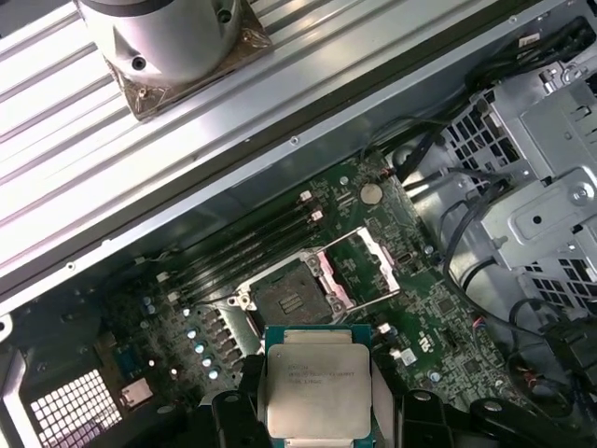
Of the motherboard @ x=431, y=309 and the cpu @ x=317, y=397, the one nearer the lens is the cpu.
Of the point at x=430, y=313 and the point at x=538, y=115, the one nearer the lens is the point at x=538, y=115.
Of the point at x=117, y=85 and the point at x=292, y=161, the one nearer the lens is the point at x=292, y=161.
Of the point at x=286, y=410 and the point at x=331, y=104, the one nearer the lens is the point at x=286, y=410.
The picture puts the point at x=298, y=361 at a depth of 15.4 cm.
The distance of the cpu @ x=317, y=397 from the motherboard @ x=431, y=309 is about 21.9 cm.
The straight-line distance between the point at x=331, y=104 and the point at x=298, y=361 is 13.3 cm.
